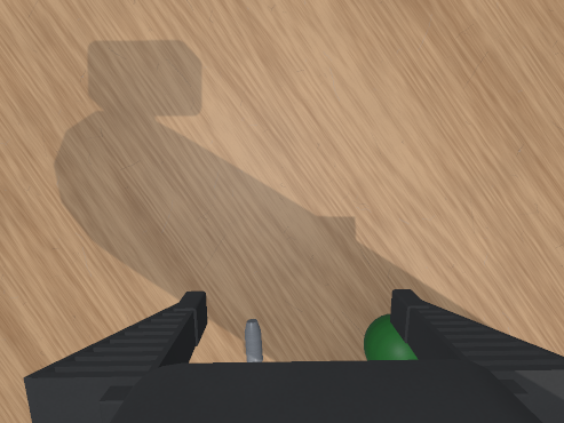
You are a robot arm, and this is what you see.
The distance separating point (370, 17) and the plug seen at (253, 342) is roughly twenty-two centimetres.
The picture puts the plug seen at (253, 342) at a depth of eighteen centimetres.
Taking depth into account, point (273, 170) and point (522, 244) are seventeen centimetres apart.
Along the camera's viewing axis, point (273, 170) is nineteen centimetres out.
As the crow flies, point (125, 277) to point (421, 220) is twenty-one centimetres.
